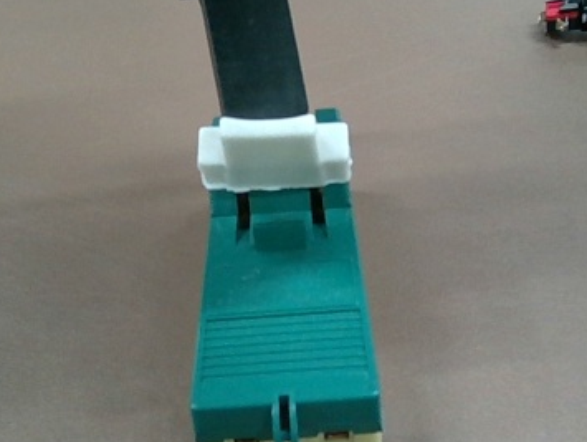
the point at (22, 264) distance from lens (centimetres): 22.9
the load switch near (286, 331) observed depth (centimetres): 15.5
3D dist the load switch near (286, 331) to the point at (22, 264) (centimetres): 12.1
greater camera distance (the point at (14, 341), the point at (174, 189)): point at (174, 189)
closest between the point at (275, 136) and the point at (435, 19): point at (275, 136)
the point at (174, 189)–the point at (214, 38) distance (centimetres): 9.7
